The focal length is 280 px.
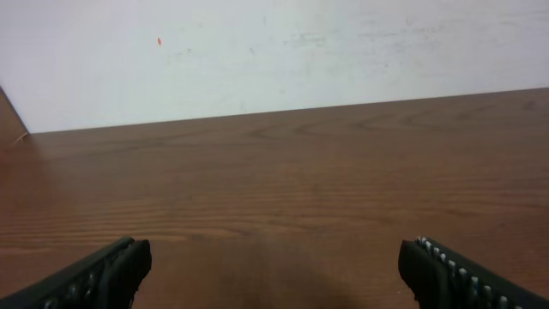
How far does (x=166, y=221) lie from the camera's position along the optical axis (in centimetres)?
35.0

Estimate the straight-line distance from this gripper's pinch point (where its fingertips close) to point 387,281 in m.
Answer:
0.21

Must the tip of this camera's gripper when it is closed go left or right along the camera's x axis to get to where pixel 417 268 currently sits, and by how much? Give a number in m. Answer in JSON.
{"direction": "right", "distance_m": 0.043}

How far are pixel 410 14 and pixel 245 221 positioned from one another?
1.610 feet

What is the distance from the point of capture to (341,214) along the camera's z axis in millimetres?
334

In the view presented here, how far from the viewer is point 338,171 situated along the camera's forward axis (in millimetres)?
409

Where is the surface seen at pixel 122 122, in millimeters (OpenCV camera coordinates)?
(-348, -74, 625)

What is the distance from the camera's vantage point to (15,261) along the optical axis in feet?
1.04

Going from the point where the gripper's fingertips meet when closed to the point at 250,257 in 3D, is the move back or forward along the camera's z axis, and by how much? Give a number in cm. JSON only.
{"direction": "forward", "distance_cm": 19.7}

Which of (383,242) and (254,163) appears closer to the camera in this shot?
(383,242)

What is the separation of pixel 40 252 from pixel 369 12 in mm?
624

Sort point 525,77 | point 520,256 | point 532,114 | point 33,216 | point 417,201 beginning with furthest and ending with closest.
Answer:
point 525,77 > point 532,114 > point 33,216 > point 417,201 > point 520,256

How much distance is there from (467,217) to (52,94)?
0.78 meters

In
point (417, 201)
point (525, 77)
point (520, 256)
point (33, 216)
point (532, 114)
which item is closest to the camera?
point (520, 256)

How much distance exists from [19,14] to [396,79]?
0.74m

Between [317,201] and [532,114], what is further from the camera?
[532,114]

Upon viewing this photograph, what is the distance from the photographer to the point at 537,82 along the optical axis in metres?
0.60

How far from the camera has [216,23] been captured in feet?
1.73

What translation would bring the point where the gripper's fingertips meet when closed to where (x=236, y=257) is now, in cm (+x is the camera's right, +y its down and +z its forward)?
(-4.2, 7.4, 19.9)

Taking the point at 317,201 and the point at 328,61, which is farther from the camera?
the point at 328,61

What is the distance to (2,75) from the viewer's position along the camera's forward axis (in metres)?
0.57

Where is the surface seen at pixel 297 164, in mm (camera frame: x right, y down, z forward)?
(32, 14, 434)

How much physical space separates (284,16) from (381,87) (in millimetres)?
251

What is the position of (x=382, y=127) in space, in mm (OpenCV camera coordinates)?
(194, -51, 512)

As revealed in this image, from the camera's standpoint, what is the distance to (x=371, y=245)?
0.29 metres

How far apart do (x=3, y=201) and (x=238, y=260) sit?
0.40 metres

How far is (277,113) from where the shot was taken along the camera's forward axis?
0.60 metres
